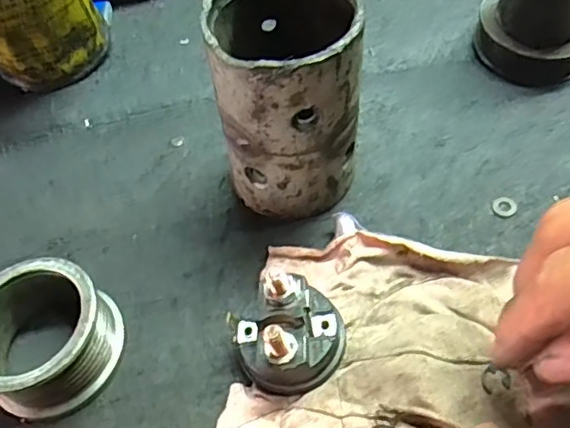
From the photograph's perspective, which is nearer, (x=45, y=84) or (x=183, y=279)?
(x=183, y=279)

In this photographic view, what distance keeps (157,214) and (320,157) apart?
0.103 metres

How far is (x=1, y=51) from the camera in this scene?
13.82 inches

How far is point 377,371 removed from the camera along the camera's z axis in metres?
0.246

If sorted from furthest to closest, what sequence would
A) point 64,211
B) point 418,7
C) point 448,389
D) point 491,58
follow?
point 418,7 > point 491,58 > point 64,211 > point 448,389

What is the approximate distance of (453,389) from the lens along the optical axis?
234mm

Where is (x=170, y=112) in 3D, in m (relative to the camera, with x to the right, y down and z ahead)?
(-0.070, -0.062, 0.361)

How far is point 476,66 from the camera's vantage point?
368mm

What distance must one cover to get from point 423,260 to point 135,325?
0.142 metres

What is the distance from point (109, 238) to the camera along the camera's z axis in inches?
12.45

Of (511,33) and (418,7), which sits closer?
(511,33)

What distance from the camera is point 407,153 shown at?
32.9cm

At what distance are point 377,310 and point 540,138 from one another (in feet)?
0.476

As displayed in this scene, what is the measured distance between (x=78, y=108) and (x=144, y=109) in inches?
1.70

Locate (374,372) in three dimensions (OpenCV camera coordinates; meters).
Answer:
(0.037, 0.066, 0.246)

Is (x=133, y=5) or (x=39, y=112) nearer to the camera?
(x=39, y=112)

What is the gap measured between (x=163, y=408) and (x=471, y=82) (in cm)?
25.6

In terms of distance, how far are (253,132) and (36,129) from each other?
18.0cm

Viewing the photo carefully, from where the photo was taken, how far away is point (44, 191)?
33.8 cm

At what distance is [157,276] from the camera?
300 mm

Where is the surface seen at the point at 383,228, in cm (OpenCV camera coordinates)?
(5.1, 0.8, 30.1)

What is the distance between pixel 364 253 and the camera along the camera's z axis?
0.927 ft

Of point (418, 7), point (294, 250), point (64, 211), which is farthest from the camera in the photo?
point (418, 7)
